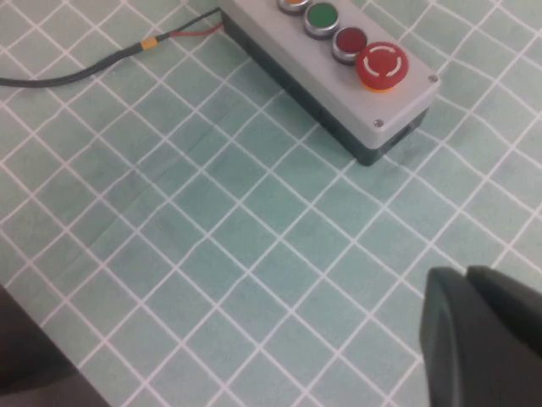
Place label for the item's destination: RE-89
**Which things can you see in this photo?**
Button box, black cable, green grid surface, dark gripper parts

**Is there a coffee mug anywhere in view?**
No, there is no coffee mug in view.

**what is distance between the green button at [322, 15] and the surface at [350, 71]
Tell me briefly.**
roughly 5.4 centimetres

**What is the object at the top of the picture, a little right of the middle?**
It's a control box with a row of push buttons on it.

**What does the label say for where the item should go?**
The label says the item should go to RE-89.

